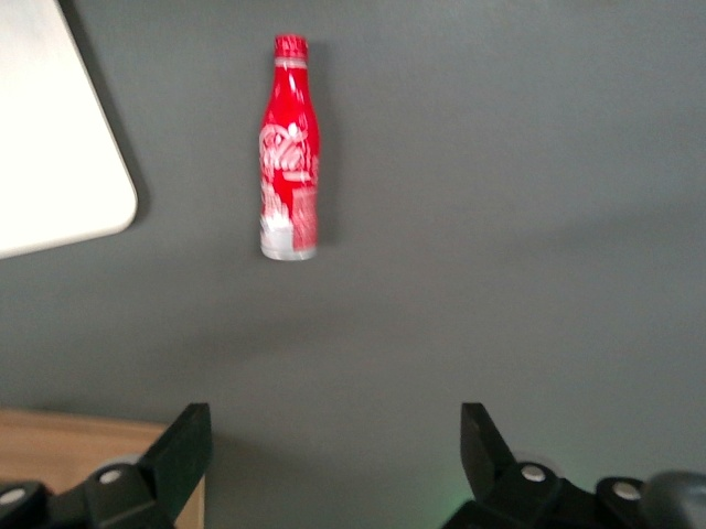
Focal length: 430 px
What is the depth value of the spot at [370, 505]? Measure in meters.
0.558 meters.
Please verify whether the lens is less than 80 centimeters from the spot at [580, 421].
Yes.
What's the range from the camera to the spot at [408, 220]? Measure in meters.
0.424 meters.
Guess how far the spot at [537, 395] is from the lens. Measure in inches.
19.8 inches.
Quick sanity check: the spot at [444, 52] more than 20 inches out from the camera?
No.
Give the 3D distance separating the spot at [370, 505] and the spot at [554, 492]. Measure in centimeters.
54.2 centimeters.
